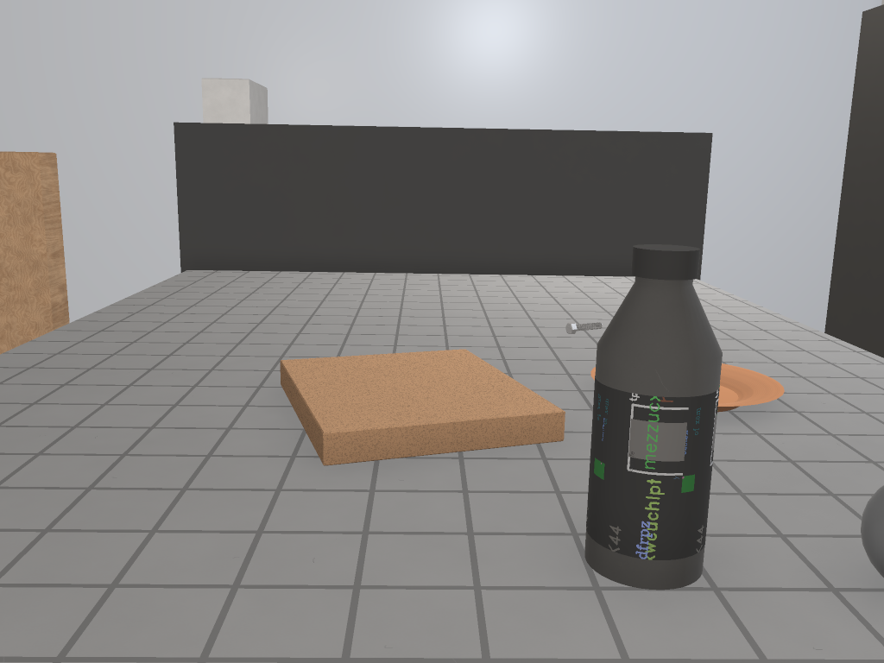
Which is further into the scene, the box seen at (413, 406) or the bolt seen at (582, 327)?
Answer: bolt
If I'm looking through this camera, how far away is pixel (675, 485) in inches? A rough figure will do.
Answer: 14
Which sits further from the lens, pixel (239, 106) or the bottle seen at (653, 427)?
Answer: pixel (239, 106)
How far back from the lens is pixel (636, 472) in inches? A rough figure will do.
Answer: 14
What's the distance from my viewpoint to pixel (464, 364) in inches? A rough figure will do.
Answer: 27
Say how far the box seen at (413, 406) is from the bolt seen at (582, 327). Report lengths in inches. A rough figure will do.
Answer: 17
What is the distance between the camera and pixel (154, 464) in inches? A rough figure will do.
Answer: 20
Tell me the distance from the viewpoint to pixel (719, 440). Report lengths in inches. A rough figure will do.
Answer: 23
